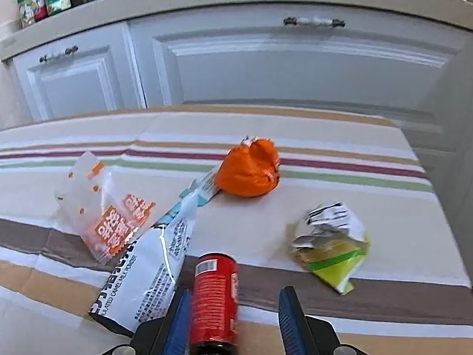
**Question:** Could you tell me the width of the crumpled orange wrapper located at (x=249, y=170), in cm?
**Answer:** Maybe 4.4 centimetres.

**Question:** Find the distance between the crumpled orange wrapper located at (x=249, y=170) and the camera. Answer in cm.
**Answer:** Maybe 20.8 centimetres.

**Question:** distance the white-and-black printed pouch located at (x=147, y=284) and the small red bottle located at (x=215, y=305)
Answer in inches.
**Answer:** ~1.4 inches

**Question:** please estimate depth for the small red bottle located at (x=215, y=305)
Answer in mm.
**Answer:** Approximately 140 millimetres.

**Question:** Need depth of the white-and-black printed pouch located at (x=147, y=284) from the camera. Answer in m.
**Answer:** 0.144 metres, roughly.

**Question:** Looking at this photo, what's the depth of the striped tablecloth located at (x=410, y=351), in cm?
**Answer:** Around 12.9 centimetres.

